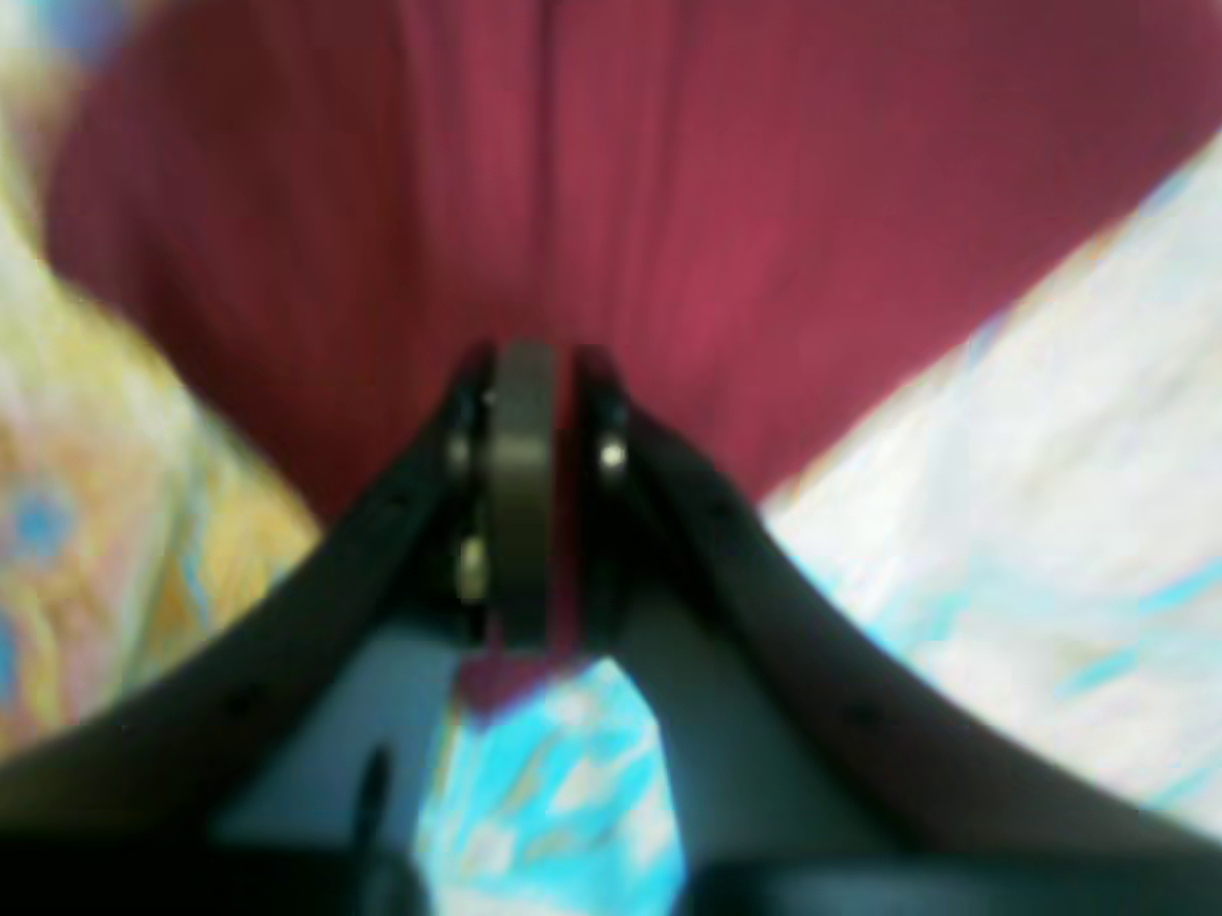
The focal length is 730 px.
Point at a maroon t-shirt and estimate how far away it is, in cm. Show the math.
Location: (736, 170)
Edge pixels: (49, 240), (1083, 240)
Span in pixels = 1083 - 49 = 1034 px
Physical span: about 26.6 cm
Depth = focal length * physical span / span in pixels = 730 * 26.6 / 1034 = 18.8 cm
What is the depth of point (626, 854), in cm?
17.5
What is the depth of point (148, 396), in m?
0.18
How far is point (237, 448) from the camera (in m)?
0.18
